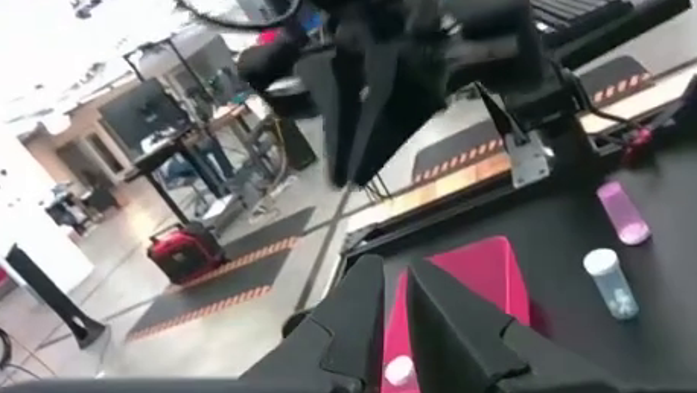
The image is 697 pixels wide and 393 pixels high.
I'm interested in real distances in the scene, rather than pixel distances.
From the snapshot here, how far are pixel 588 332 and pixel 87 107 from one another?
18.737ft

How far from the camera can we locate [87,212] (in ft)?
17.394

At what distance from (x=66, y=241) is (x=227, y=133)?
1969mm

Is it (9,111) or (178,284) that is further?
(9,111)

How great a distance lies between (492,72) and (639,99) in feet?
1.763

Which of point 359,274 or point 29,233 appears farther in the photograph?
point 29,233

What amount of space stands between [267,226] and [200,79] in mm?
2044

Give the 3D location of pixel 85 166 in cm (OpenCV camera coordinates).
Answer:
(-283.7, -32.2, 530.8)

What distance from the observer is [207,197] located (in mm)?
4835

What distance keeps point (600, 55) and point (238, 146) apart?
419.5cm

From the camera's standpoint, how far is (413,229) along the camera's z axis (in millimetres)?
760

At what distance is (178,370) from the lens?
9.129ft

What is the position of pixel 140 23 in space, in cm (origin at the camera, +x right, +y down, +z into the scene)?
(-219.4, -182.5, 516.4)

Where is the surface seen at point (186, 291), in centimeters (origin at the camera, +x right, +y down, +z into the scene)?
(-123.3, 72.2, 375.8)

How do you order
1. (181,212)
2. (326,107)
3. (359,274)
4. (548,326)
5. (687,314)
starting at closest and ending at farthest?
1. (359,274)
2. (326,107)
3. (687,314)
4. (548,326)
5. (181,212)

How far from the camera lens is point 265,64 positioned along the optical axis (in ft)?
1.063

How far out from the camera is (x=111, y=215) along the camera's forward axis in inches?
214.09

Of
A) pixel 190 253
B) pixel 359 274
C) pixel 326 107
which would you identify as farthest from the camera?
pixel 190 253

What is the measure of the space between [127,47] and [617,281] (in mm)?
5657

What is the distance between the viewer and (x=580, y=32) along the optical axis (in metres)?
0.920

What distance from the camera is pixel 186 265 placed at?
3853 millimetres

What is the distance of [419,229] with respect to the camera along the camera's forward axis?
2.446 ft
